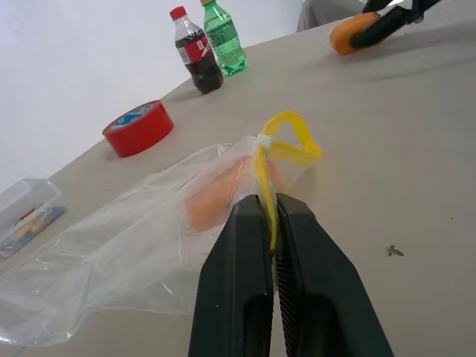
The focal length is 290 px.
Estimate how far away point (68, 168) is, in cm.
56.9
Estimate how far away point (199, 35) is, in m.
0.530
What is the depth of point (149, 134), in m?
0.472
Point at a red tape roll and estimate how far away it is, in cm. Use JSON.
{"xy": [137, 127], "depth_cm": 46.2}
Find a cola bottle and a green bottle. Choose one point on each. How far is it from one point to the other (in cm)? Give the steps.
Cola bottle: pixel (195, 53), depth ≈ 53.4 cm
Green bottle: pixel (222, 38), depth ≈ 57.2 cm
Offset across the image ≈ 6.6 cm
Depth offset = 57.2 − 53.4 = 3.8 cm
Total distance = √(offset across the image² + depth offset²) = √(6.6² + 3.8²) = 7.6 cm
